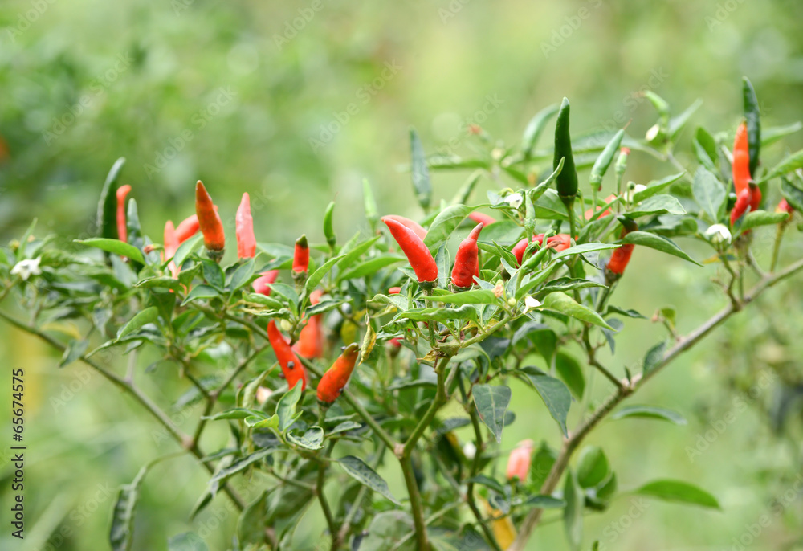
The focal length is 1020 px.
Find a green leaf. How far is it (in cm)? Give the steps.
Location: (678, 493)
Opposite edges: (641, 486), (718, 502)
Size in pixels = sqrt((718 - 641)^2 + (502 - 486)^2) = 79 px
Actual size ≈ 3.8 cm
Depth = focal length * actual size / size in pixels = 1020 * 3.8 / 79 = 49.1 cm
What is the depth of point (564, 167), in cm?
39.9
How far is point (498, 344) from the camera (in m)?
0.428
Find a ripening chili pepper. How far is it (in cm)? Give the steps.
Location: (564, 153)
Opposite edges: (563, 99), (568, 201)
Size in pixels = sqrt((568 - 563)^2 + (201 - 99)^2) = 102 px
Actual size ≈ 4.0 cm
Depth = focal length * actual size / size in pixels = 1020 * 4.0 / 102 = 40.0 cm
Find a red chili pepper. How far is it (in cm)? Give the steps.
Location: (209, 222)
Opposite edges: (198, 180), (219, 259)
Size in pixels = sqrt((219 - 198)^2 + (259 - 180)^2) = 82 px
Actual size ≈ 3.5 cm
Depth = focal length * actual size / size in pixels = 1020 * 3.5 / 82 = 43.5 cm
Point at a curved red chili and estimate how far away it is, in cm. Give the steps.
Location: (287, 357)
Opposite edges: (268, 323), (303, 391)
Size in pixels = sqrt((303 - 268)^2 + (391 - 323)^2) = 76 px
Actual size ≈ 3.2 cm
Depth = focal length * actual size / size in pixels = 1020 * 3.2 / 76 = 42.9 cm
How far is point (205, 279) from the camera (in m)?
0.418
